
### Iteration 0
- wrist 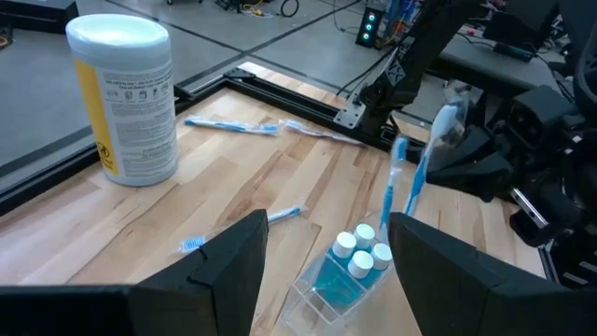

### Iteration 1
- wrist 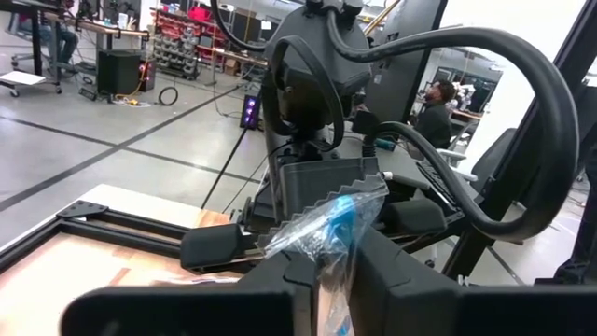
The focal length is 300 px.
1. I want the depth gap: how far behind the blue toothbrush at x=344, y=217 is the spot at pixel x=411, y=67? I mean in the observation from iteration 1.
0.732 m
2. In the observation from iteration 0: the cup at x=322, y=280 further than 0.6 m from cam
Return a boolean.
false
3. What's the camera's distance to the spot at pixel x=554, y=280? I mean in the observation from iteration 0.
0.482 m
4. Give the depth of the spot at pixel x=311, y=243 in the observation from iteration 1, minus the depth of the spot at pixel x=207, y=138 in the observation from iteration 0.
-0.493 m
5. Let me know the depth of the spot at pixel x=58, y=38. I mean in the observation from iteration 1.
3.436 m
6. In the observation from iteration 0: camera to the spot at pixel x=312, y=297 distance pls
0.379 m
